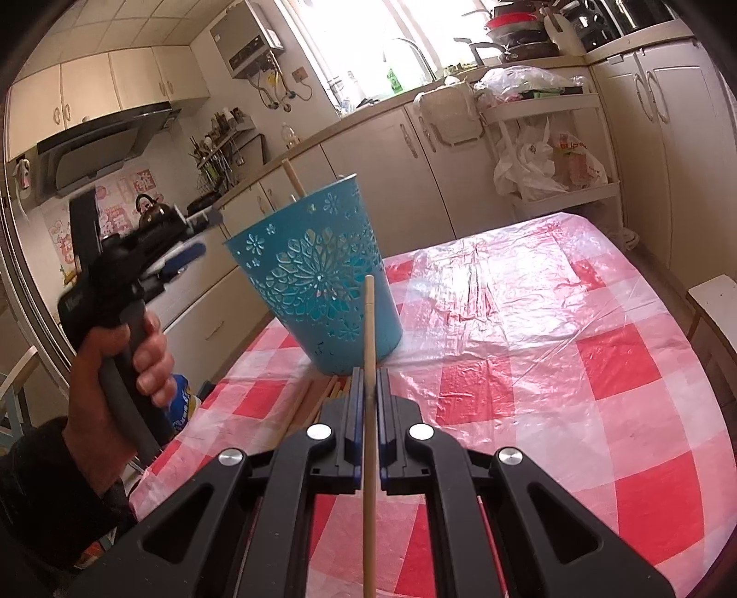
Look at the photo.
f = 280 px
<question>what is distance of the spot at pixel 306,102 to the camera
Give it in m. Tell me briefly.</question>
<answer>Maybe 1.335 meters.</answer>
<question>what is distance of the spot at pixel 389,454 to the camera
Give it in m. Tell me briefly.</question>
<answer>Maybe 0.073 meters.</answer>
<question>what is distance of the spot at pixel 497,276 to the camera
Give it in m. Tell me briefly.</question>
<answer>Maybe 0.290 meters.</answer>
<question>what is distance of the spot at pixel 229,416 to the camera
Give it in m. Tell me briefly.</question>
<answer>Maybe 0.272 meters.</answer>
